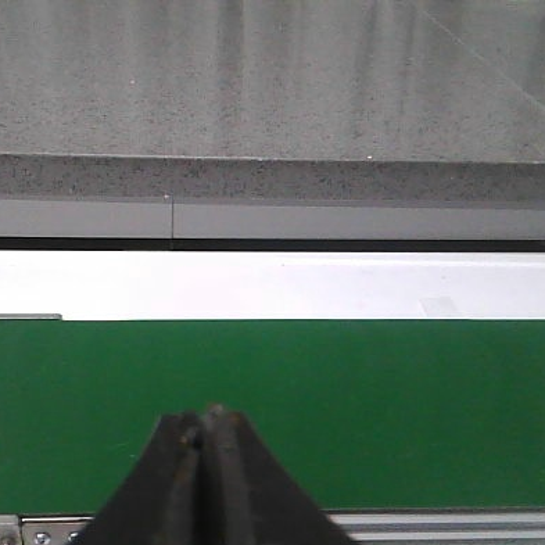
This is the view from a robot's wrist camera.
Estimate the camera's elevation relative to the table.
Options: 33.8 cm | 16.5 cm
33.8 cm
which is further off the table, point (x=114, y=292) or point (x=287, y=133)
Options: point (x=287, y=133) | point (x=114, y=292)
point (x=287, y=133)
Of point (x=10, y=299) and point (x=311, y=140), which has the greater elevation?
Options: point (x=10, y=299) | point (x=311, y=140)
point (x=311, y=140)
